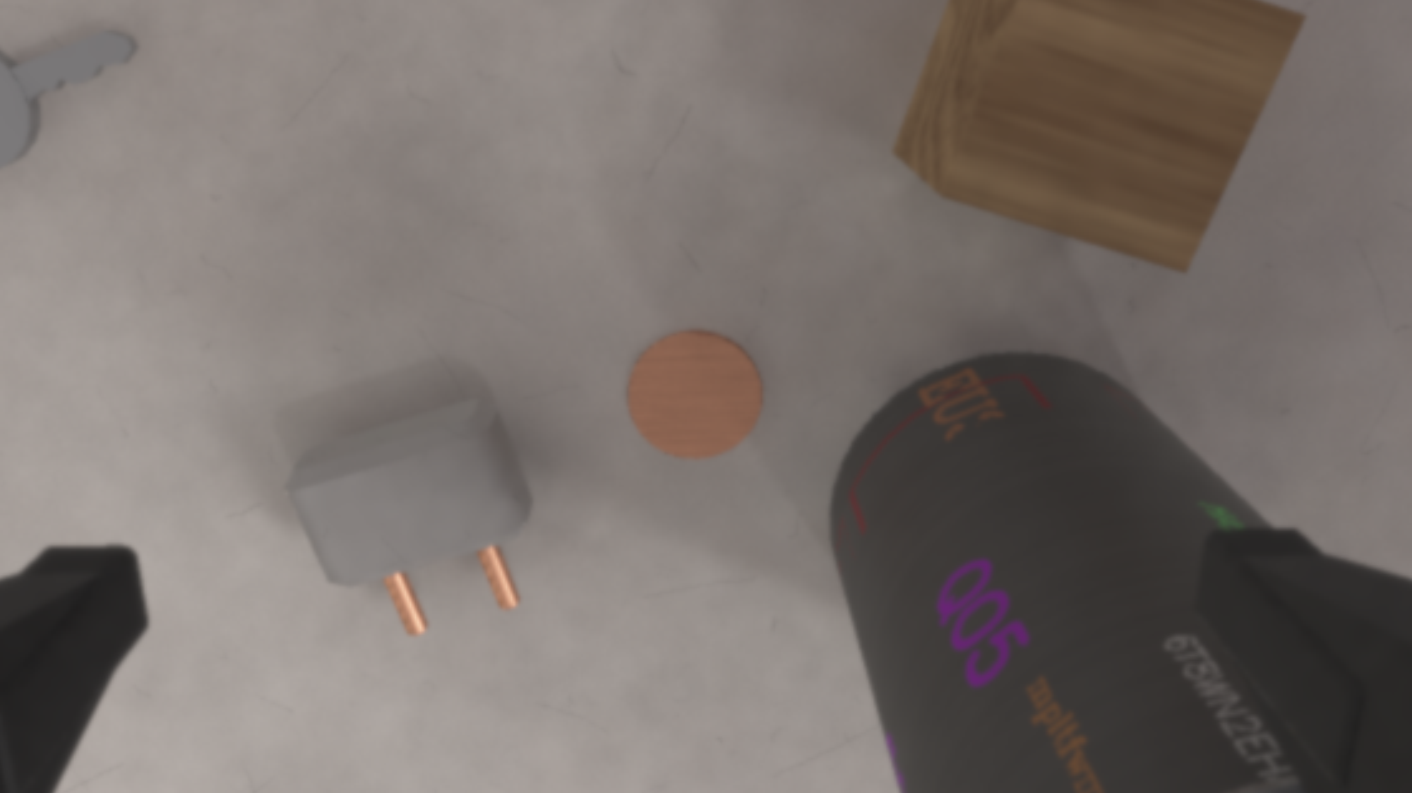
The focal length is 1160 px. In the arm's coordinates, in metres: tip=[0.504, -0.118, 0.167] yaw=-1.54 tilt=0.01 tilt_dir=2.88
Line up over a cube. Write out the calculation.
Cube: pixel (1092, 92)
Spot straight below the gripper: (667, 275)
Offset right in the picture ~ 0.060 m
Offset up in the picture ~ 0.036 m
Picture right, in the arm's axes = (cos(yaw), sin(yaw)) = (cos(-1.54), sin(-1.54)) = (0.031, -1.000)
Picture up, in the arm's axes = (-sin(yaw), cos(yaw)) = (1.000, 0.031)
Move = offset right * picture right + offset up * picture up = 0.060 * (0.031, -1.000) + 0.036 * (1.000, 0.031) = (0.038, -0.059) m
Target = tip + move = (0.504, -0.118) + (0.038, -0.059) = (0.542, -0.177) m
Distance to move = sqrt(0.038**2 + (-0.059)**2) = 0.070 m
Lined up before moving (within 0.02 m)? 0.070 >= 0.02, so no
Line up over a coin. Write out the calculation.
Coin: pixel (695, 395)
Spot straight below the gripper: (667, 275)
Offset right in the picture ~ 0.004 m
Offset up in the picture ~ -0.022 m
Picture right, in the arm's axes = (cos(yaw), sin(yaw)) = (cos(-1.54), sin(-1.54)) = (0.031, -1.000)
Picture up, in the arm's axes = (-sin(yaw), cos(yaw)) = (1.000, 0.031)
Move = offset right * picture right + offset up * picture up = 0.004 * (0.031, -1.000) + (-0.022) * (1.000, 0.031) = (-0.022, -0.005) m
Target = tip + move = (0.504, -0.118) + (-0.022, -0.005) = (0.482, -0.123) m
Distance to move = sqrt((-0.022)**2 + (-0.005)**2) = 0.023 m
Lined up before moving (within 0.02 m)? 0.023 >= 0.02, so no
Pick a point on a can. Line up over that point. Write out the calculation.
Can: pixel (1067, 665)
Spot straight below the gripper: (667, 275)
Offset right in the picture ~ 0.043 m
Offset up in the picture ~ -0.020 m
Picture right, in the arm's axes = (cos(yaw), sin(yaw)) = (cos(-1.54), sin(-1.54)) = (0.031, -1.000)
Picture up, in the arm's axes = (-sin(yaw), cos(yaw)) = (1.000, 0.031)
Move = offset right * picture right + offset up * picture up = 0.043 * (0.031, -1.000) + (-0.020) * (1.000, 0.031) = (-0.019, -0.044) m
Target = tip + move = (0.504, -0.118) + (-0.019, -0.044) = (0.485, -0.162) m
Distance to move = sqrt((-0.019)**2 + (-0.044)**2) = 0.048 m
Lined up before moving (within 0.02 m)? 0.048 >= 0.02, so no
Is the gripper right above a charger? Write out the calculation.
Charger: pixel (415, 501)
Spot straight below the gripper: (667, 275)
Offset right in the picture ~ -0.046 m
Offset up in the picture ~ -0.037 m
Picture right, in the arm's axes = (cos(yaw), sin(yaw)) = (cos(-1.54), sin(-1.54)) = (0.031, -1.000)
Picture up, in the arm's axes = (-sin(yaw), cos(yaw)) = (1.000, 0.031)
Move = offset right * picture right + offset up * picture up = -0.046 * (0.031, -1.000) + (-0.037) * (1.000, 0.031) = (-0.038, 0.045) m
Target = tip + move = (0.504, -0.118) + (-0.038, 0.045) = (0.466, -0.073) m
Distance to move = sqrt((-0.038)**2 + 0.045**2) = 0.059 m
Lined up (within 0.02 m)? 0.059 >= 0.02, so no
